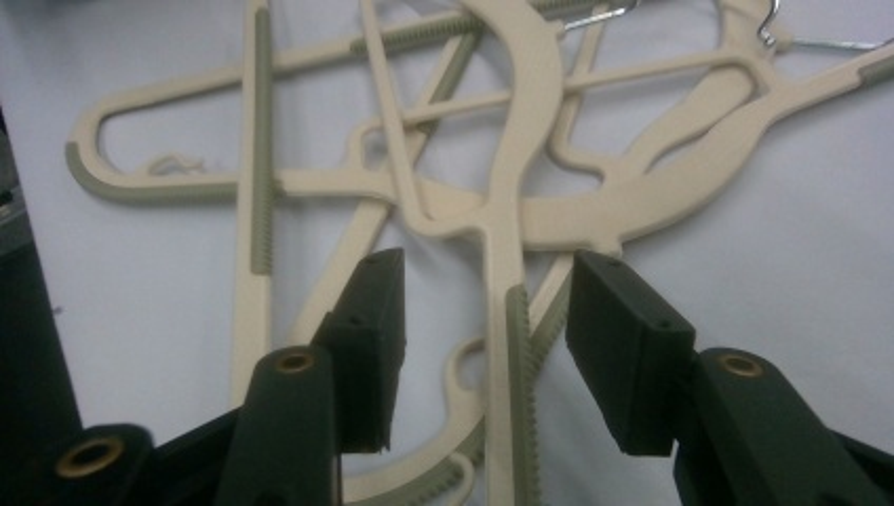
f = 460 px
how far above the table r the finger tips About 3.1 centimetres
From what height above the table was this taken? About 13.3 centimetres
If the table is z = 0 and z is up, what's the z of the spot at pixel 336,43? About 0.0 centimetres
